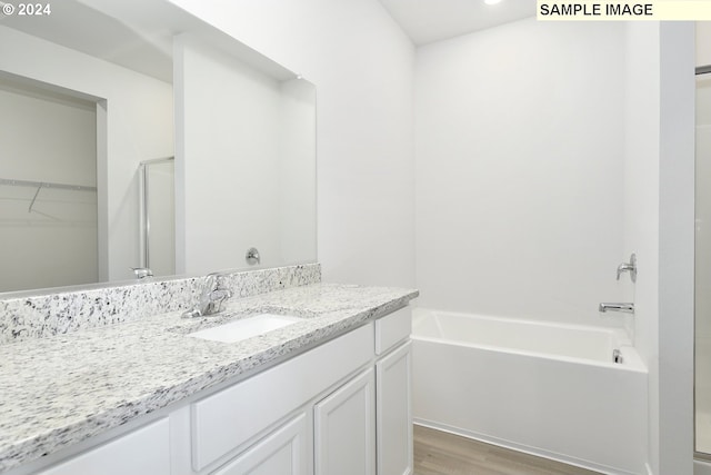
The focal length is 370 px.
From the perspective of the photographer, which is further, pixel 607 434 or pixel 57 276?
pixel 607 434

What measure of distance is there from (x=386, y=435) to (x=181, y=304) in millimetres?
895

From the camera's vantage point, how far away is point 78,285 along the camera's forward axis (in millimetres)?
1010

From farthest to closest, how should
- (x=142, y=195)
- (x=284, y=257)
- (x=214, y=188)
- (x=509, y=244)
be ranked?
(x=509, y=244) → (x=284, y=257) → (x=214, y=188) → (x=142, y=195)

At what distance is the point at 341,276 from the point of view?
7.02ft

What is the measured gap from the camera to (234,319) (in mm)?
1229

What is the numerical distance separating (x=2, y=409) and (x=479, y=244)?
9.33 feet

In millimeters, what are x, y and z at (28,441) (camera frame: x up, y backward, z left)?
(-245, -448, 394)

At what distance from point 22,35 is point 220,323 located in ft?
2.94

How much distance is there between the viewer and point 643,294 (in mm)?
1838

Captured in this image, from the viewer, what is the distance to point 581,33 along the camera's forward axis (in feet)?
8.36

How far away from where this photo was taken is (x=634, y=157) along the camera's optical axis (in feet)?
6.83

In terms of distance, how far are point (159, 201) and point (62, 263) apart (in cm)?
34

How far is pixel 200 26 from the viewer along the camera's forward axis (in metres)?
1.34

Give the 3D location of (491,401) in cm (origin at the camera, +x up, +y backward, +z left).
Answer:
(-92, -210, -77)

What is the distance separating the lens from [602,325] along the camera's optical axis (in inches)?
99.7

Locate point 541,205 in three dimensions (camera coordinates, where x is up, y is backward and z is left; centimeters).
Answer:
(24, -272, -136)

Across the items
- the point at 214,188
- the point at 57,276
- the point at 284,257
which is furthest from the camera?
the point at 284,257

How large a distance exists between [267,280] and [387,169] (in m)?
1.44

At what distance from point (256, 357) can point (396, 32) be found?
2752 mm

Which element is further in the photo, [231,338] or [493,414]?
[493,414]

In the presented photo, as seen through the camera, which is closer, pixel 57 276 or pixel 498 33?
pixel 57 276

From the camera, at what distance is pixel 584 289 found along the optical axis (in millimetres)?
2586
